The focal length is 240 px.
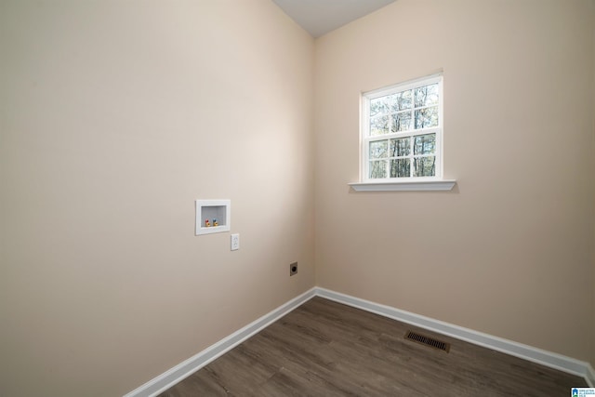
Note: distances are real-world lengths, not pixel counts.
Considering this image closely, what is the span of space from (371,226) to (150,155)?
194 cm

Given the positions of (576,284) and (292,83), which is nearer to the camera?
(576,284)

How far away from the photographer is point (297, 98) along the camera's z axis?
2.55m

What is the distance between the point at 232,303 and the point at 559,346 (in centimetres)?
228

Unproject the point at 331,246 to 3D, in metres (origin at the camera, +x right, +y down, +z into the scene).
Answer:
(0.38, 0.53, 2.69)

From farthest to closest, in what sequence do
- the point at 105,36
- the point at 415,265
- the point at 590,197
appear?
the point at 415,265 → the point at 590,197 → the point at 105,36

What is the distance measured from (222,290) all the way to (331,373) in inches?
37.0

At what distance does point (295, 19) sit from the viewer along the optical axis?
2461 mm

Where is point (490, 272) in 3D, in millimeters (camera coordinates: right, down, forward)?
(1471, 567, 1854)

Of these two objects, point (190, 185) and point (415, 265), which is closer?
point (190, 185)

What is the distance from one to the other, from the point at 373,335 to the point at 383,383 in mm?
516

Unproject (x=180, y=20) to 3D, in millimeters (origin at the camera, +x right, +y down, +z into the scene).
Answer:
(-748, -1138, 1558)

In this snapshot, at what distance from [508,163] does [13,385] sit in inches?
119

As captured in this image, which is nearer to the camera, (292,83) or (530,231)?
(530,231)

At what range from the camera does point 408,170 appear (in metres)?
2.26

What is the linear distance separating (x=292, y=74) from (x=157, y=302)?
2.29 m

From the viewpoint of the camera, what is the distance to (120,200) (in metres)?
1.32

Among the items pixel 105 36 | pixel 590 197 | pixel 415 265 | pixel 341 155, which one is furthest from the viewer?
pixel 341 155

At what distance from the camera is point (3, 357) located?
100cm

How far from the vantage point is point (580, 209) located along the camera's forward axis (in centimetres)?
156

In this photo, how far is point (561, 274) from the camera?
1.62 meters

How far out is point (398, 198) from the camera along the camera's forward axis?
7.33ft

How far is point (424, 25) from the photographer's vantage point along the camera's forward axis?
2.08 meters
